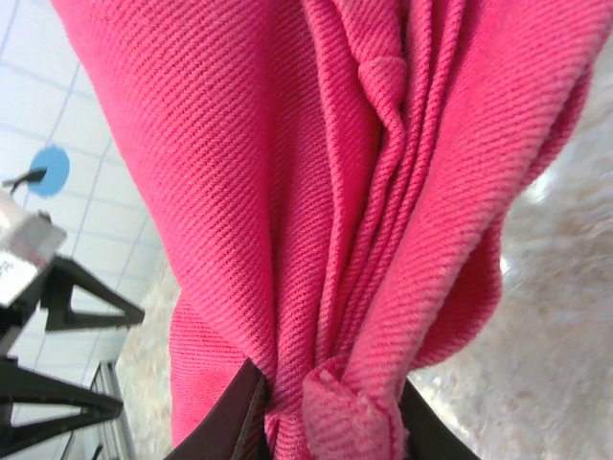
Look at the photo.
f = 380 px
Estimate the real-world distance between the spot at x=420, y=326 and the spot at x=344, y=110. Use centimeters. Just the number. 4.8
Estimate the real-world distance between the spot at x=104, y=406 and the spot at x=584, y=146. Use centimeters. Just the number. 33.7
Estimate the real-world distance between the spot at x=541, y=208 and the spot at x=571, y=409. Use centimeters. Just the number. 11.5
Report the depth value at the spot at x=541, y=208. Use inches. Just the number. 9.2
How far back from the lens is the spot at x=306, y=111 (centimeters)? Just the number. 8.7
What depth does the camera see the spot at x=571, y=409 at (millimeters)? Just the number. 201
